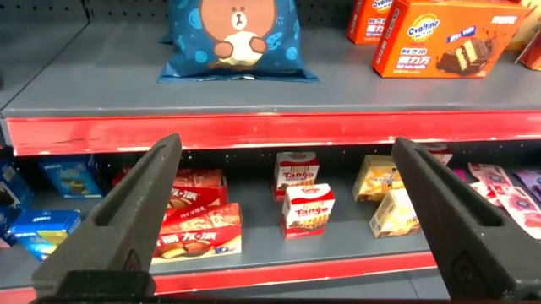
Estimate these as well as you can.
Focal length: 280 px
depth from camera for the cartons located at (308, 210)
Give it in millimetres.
About 630 millimetres.
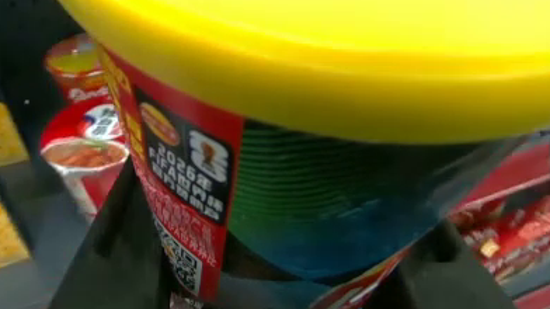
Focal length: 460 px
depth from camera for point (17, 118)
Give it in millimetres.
About 496 millimetres.
